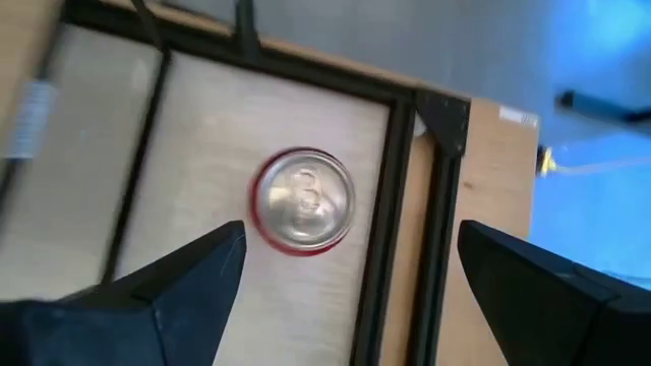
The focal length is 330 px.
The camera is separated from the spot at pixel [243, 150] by 29.5 centimeters.
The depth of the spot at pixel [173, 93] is 28.6 centimeters.
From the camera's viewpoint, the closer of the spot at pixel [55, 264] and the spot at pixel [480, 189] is the spot at pixel [55, 264].
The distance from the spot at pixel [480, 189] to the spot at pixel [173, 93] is 30.8 centimeters.
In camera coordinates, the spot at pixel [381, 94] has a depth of 31.9 centimeters.
